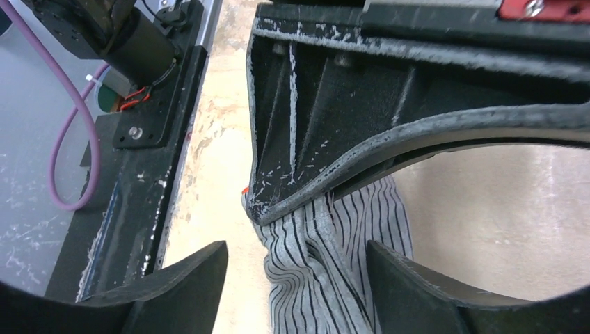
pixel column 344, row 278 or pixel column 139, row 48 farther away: Pixel column 139, row 48
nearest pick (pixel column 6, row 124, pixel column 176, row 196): Pixel column 176, row 196
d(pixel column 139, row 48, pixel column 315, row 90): 11in
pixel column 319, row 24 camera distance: 3in
